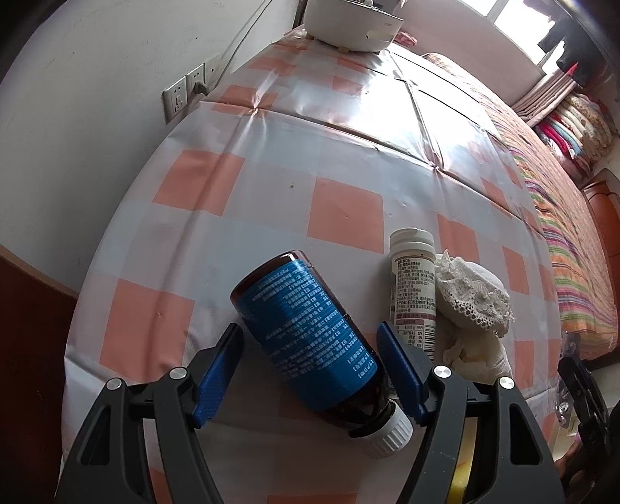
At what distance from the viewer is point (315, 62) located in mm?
288

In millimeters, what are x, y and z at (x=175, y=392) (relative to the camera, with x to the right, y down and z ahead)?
(-44, 46, 60)

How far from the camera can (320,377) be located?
0.089 metres

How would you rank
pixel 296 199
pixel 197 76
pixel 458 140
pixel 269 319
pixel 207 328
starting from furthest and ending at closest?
pixel 197 76
pixel 458 140
pixel 296 199
pixel 207 328
pixel 269 319

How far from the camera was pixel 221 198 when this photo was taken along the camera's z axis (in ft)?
0.499

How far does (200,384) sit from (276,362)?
0.036 m

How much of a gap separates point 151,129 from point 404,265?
0.528 m

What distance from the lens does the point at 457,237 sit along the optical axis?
0.193 m

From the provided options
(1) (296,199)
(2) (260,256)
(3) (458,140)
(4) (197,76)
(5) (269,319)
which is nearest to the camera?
(5) (269,319)

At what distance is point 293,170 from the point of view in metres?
0.176

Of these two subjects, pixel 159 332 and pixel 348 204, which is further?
pixel 348 204

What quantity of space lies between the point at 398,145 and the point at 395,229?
0.115m

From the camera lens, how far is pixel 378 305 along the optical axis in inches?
5.81

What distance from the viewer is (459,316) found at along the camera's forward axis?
0.119m

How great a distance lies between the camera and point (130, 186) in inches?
5.51

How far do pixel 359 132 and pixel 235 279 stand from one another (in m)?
0.188

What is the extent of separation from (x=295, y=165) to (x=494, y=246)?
0.226m

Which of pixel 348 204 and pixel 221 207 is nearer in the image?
pixel 221 207

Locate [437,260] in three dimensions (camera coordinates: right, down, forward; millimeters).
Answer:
(83, 5, 141)

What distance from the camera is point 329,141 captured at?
20.2 cm

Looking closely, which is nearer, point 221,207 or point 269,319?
point 269,319

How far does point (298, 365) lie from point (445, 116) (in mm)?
435

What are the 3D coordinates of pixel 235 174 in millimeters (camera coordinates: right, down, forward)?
(-54, -57, 163)
